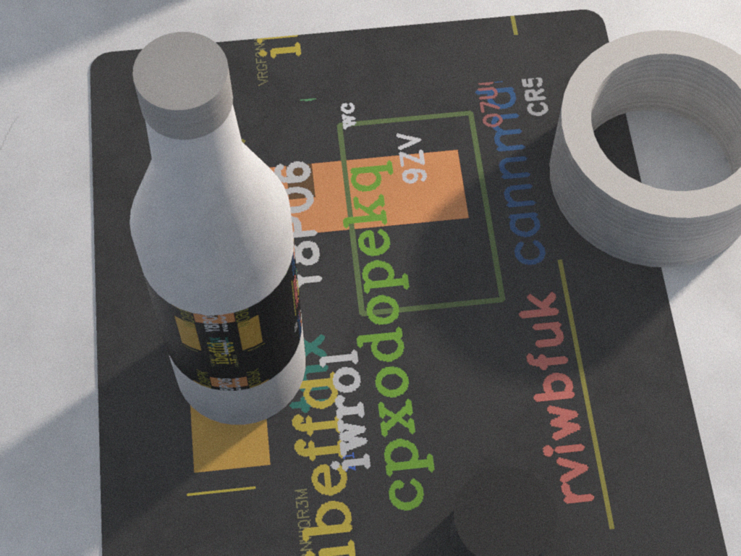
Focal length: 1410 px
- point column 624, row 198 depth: 633mm
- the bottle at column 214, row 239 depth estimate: 497mm
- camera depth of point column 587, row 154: 644mm
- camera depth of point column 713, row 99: 684mm
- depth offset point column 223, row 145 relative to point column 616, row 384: -180mm
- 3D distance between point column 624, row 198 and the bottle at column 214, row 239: 219mm
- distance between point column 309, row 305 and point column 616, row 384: 147mm
